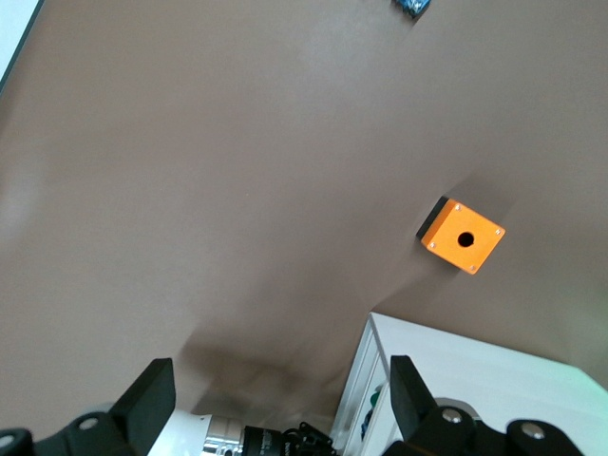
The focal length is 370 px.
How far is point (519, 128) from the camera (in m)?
0.502
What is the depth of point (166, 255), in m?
0.575
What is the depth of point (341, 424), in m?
0.600
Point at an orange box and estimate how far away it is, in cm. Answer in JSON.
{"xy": [459, 235], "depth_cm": 48.8}
